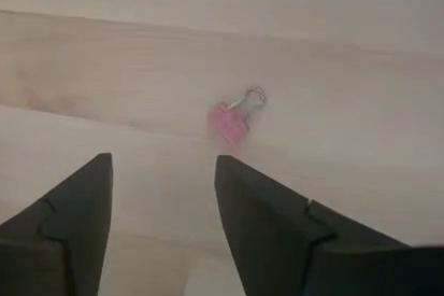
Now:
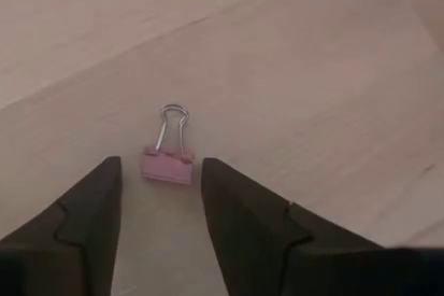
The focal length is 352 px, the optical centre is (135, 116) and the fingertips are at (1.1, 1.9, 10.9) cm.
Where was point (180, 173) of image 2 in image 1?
[233, 133]
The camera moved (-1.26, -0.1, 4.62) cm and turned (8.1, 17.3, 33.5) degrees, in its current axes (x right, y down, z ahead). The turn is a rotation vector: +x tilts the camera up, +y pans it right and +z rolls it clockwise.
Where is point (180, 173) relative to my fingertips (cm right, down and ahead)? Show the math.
Match in image 1: (233, 133)
Lens distortion: small
Without the rotation = (233, 133) rotated by (-8.1, -17.3, -33.5) degrees = (138, 154)
Parallax in x = 138 − 180 = -42 px
Pixels from centre = 138 − 135 = 3 px
Depth = (focal length × move right − pixels from centre × move ahead) / parallax = (352 × (-1.26) − 3 × 4.62) / (-42) = (-443.52 − 13.86) / (-42) = -457.38 / (-42) = 10.9 cm
Right of the camera = (x − centre x) × depth / focal length = (180 − 135) × 10.9 / 352 = 1.4 cm
Down from the camera = (y − centre y) × depth / focal length = (173 − 116) × 10.9 / 352 = 1.8 cm
From the fingertips = (right, down, depth) − fingertips = (1.4, 1.8, 10.9) − (1.1, 1.9, 10.9) = (0.3, -0.1, 0.0) cm
Would closing now pinch that exact spot? yes
